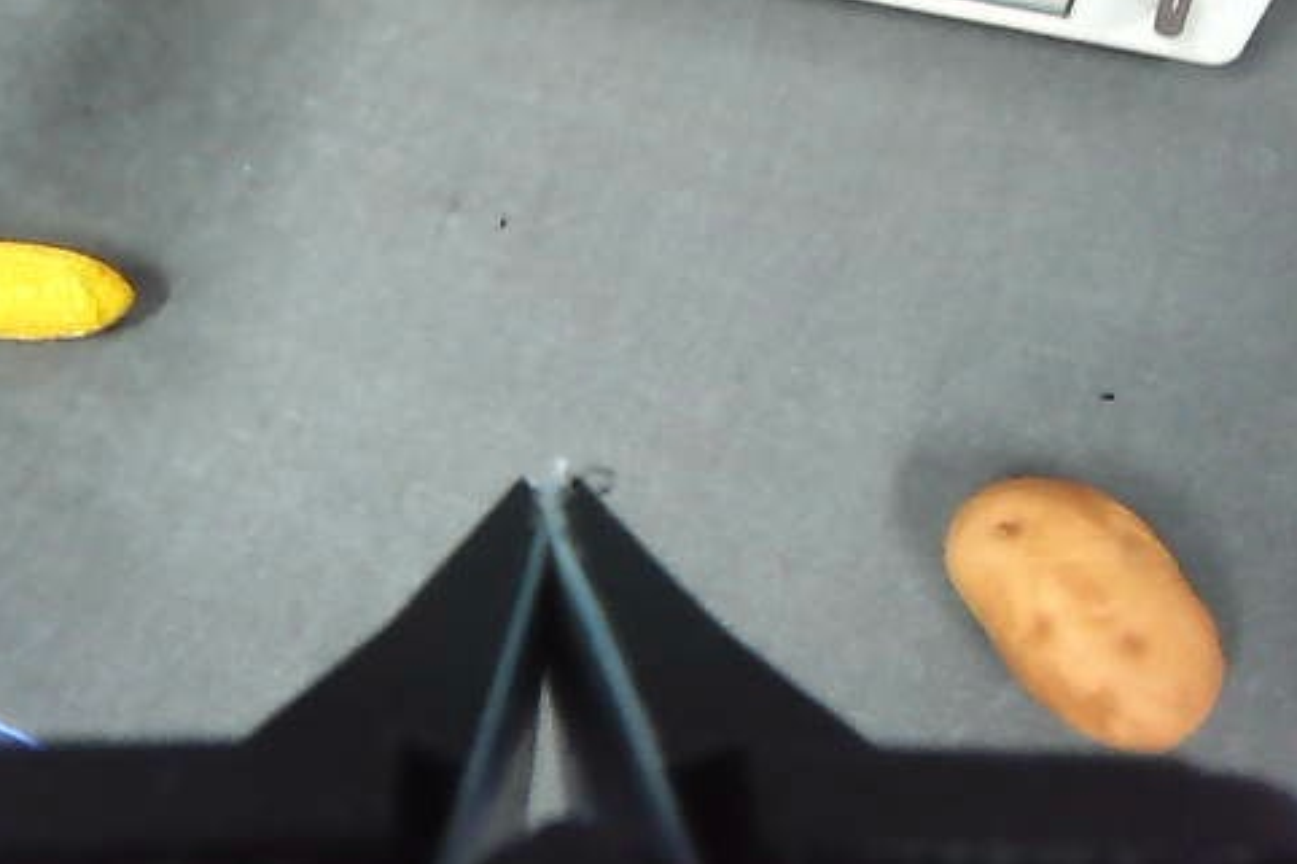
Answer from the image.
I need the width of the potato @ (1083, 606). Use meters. 0.063m
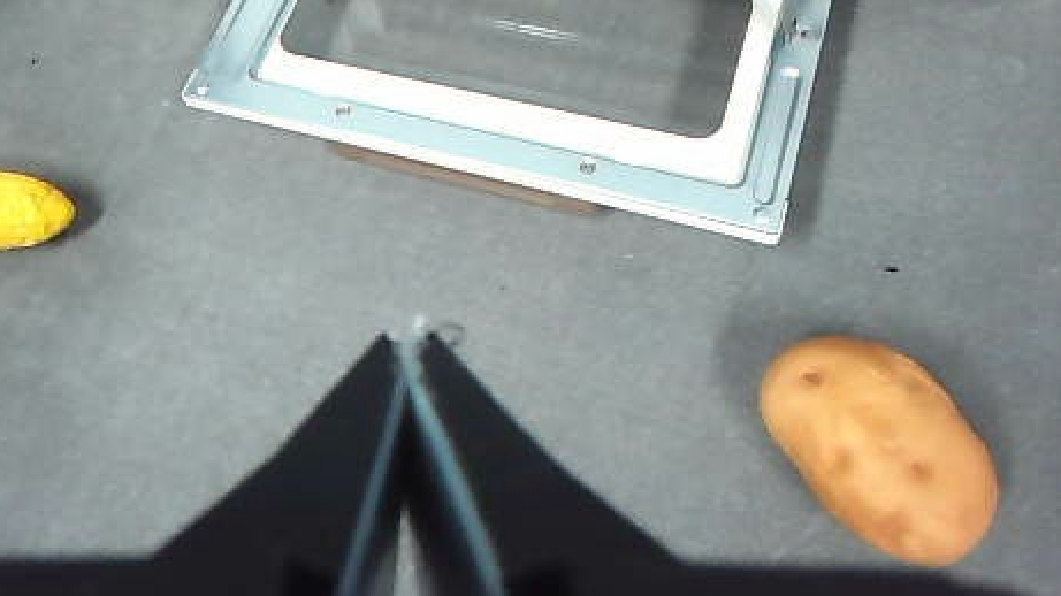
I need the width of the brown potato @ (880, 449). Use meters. 0.063m
